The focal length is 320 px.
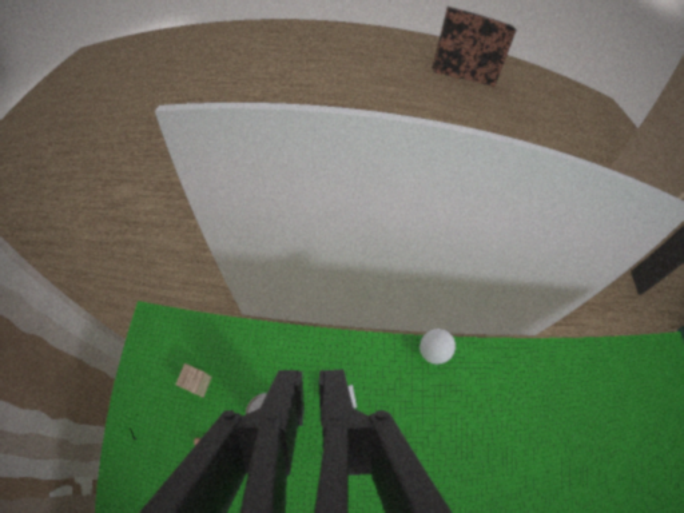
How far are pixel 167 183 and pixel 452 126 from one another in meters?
1.74

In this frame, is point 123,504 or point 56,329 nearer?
point 123,504

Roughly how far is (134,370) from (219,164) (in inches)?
17.05

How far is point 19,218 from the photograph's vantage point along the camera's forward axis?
149.9cm

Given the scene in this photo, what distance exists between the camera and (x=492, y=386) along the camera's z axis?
19.01 inches

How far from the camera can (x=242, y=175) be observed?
646 millimetres

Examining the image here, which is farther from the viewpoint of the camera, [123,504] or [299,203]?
[299,203]

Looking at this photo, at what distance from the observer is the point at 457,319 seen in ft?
4.03

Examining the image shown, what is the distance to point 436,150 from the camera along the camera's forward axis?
1.827 feet

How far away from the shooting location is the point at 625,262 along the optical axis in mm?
794

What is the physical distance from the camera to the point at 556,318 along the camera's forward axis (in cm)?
119.5

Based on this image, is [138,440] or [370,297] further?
[370,297]

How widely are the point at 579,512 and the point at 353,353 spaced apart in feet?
1.79

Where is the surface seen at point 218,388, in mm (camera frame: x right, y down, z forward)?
(-194, 206, 453)

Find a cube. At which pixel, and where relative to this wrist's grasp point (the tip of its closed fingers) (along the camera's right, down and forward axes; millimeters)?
[194, 380], offset (-205, 119, 276)

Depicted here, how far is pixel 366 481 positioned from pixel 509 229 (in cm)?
64.2

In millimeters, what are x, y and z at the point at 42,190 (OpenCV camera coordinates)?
(-2245, -495, 1645)

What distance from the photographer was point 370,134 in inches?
21.31

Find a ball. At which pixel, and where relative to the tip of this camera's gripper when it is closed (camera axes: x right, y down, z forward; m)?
(437, 346), offset (0.159, 0.072, 0.317)
